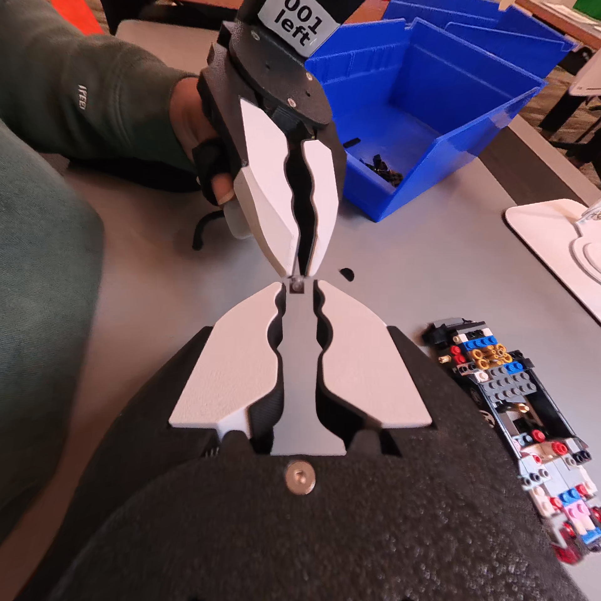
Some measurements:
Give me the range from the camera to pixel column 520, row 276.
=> Pixel column 520, row 276 sits about 288 millimetres away.
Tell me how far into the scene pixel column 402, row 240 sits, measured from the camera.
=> Approximately 287 millimetres.
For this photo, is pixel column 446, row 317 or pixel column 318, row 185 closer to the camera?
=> That would be pixel column 318, row 185.
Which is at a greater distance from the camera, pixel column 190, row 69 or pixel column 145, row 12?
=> That's pixel column 145, row 12.
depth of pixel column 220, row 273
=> That's 229 millimetres.
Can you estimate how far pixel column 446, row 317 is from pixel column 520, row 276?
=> About 127 millimetres.
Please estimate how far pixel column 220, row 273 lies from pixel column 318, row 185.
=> About 124 millimetres, straight-line.
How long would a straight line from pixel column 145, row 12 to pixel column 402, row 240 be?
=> I get 715 millimetres.
